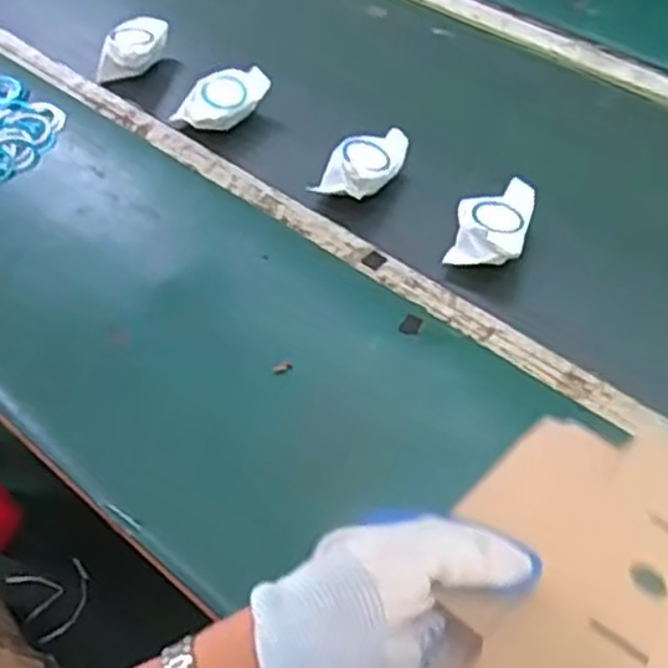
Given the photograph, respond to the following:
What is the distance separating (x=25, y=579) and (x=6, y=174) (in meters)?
0.76

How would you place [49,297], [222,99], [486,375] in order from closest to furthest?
[486,375], [49,297], [222,99]

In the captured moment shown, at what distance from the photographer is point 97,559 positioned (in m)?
1.46

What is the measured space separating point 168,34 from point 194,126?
0.682 ft

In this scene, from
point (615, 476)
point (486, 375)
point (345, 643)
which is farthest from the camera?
point (486, 375)

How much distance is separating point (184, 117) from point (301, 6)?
287 mm

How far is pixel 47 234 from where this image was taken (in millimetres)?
961

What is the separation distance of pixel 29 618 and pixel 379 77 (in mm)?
1049

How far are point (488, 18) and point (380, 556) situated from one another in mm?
1002

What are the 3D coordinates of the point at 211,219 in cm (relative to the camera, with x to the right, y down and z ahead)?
(-13.5, -12.6, 95.7)

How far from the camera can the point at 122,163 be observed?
1.02 metres

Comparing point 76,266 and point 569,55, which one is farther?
point 569,55

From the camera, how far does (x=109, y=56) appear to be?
1124 millimetres

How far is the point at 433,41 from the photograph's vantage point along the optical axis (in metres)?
1.15

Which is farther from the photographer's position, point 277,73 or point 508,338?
point 277,73

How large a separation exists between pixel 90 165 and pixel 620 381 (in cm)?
64.7

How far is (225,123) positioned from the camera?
3.398ft

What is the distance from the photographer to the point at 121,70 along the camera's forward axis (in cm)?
112.9

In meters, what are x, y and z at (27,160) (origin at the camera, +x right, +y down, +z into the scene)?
(-0.364, -0.205, 1.040)

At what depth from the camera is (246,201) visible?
0.97 meters

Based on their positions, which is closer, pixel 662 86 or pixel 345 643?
pixel 345 643

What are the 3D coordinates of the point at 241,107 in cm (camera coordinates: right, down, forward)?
(-11.1, -27.0, 104.6)

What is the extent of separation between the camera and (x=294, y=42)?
1.16 m
